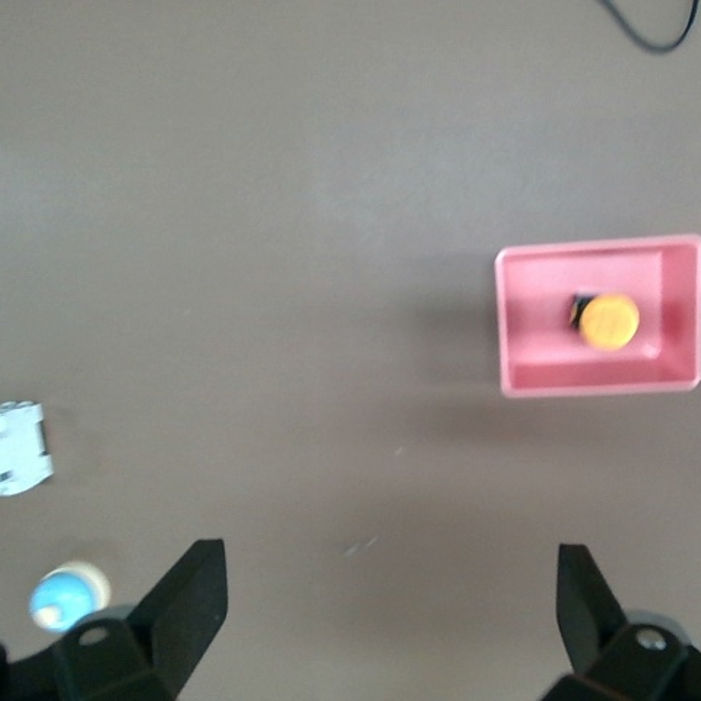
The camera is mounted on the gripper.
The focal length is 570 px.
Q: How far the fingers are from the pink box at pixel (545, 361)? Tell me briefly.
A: Looks like 34.6 cm.
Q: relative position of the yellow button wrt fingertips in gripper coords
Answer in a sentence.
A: It needs 13.7 cm to the right, 5.9 cm up and 23.9 cm forward.
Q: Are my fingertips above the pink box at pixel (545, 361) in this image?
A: No.
